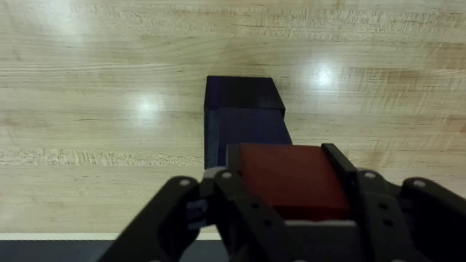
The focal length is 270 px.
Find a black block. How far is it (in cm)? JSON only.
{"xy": [242, 91], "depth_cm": 24.0}
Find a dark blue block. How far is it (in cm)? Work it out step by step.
Pixel: (253, 125)
Endpoints: (204, 122), (284, 121)
Size in the image = sqrt((284 - 204)**2 + (122 - 121)**2) = 80 px
Real size ~ 6.3 cm
Depth = focal length * real size / size in the image = 270 * 6.3 / 80 = 21.3 cm
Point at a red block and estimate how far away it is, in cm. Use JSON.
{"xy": [291, 178], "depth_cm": 13.4}
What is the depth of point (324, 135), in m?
0.31
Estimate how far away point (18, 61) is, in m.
0.26
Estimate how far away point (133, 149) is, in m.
0.32
